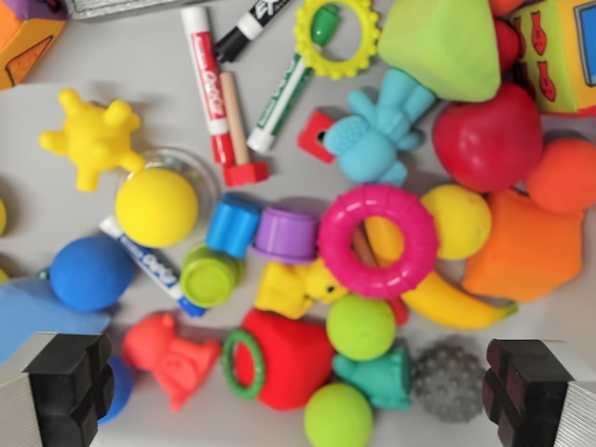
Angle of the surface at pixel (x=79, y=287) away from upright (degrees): 87
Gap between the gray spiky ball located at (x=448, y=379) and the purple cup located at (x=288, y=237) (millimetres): 146
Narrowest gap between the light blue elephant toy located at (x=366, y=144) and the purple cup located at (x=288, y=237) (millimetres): 43
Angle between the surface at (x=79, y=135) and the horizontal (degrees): 24
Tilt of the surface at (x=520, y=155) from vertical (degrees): 72
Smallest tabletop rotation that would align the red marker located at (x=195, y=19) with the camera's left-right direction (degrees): 81
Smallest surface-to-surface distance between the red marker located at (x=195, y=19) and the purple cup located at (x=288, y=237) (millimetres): 46
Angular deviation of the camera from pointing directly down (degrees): 18
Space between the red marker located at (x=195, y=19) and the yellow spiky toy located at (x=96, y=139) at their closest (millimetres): 49
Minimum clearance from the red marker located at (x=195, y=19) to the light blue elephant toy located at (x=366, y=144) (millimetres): 77
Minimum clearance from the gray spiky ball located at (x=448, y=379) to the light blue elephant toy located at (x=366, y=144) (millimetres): 164
